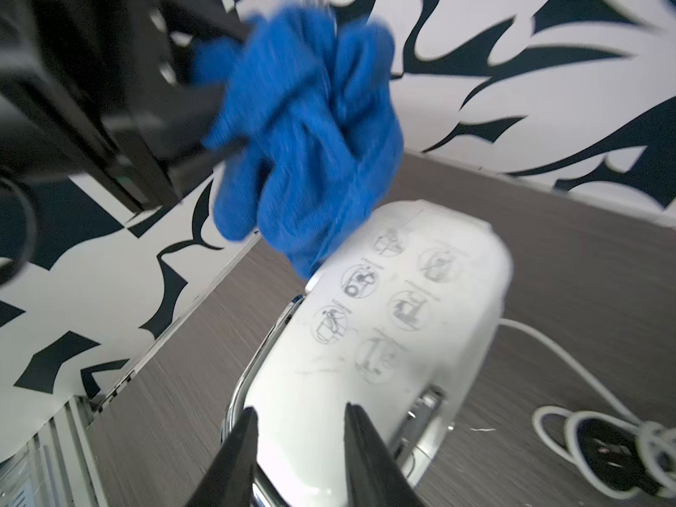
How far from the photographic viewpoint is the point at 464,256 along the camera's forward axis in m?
0.169

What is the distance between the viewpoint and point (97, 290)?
410mm

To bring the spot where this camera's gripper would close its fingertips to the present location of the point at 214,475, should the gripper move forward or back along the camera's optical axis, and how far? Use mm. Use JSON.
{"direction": "back", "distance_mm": 33}

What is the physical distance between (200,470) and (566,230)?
572 millimetres

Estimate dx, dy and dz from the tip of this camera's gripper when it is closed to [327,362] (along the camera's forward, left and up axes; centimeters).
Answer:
(5.6, -0.4, -0.3)

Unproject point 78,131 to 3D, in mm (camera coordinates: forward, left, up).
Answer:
(83, 84, 37)

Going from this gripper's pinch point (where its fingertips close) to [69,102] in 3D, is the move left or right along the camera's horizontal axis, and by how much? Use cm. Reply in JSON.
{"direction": "left", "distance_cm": 6.8}

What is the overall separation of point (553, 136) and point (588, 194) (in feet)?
0.327

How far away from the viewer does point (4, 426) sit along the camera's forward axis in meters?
0.382

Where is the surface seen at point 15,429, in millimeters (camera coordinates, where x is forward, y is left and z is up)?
(396, 518, -265)

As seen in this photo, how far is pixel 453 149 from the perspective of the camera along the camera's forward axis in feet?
1.768

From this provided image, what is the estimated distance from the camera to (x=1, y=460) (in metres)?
0.396

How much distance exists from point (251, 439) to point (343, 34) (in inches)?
5.31

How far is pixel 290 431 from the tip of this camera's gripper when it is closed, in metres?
0.057

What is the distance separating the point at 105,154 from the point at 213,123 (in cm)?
4.0

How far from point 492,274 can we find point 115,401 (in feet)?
1.835

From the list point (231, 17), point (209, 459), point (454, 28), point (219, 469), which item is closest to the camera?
point (219, 469)

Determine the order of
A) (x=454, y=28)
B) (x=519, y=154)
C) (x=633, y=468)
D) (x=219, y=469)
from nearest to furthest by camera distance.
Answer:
(x=219, y=469) → (x=633, y=468) → (x=454, y=28) → (x=519, y=154)

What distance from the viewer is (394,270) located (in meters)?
0.170

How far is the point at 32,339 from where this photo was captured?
1.211 feet

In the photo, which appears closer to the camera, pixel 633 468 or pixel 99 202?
pixel 633 468

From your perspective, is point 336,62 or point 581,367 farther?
point 581,367

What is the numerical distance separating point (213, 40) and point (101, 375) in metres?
0.595

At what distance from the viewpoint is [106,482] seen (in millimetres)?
360

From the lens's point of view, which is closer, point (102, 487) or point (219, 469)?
point (219, 469)

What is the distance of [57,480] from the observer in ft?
1.225

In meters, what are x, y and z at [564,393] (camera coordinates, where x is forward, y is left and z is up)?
(0.325, -0.234, -0.137)
